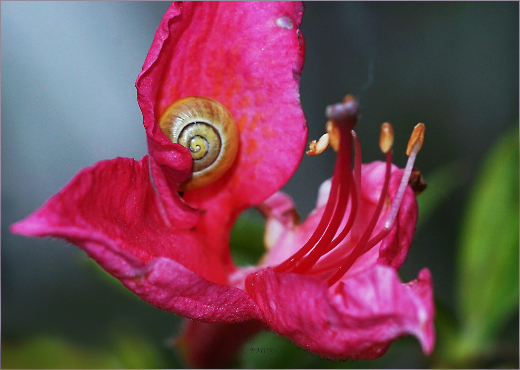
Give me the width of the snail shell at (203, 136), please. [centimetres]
1.2 cm
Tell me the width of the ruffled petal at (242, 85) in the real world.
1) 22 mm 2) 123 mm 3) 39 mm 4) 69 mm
1
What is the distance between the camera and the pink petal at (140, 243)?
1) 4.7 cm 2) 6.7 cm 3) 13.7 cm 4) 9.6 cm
4
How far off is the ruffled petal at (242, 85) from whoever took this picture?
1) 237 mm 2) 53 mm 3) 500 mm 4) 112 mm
4
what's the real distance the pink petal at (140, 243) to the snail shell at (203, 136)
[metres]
0.018 m
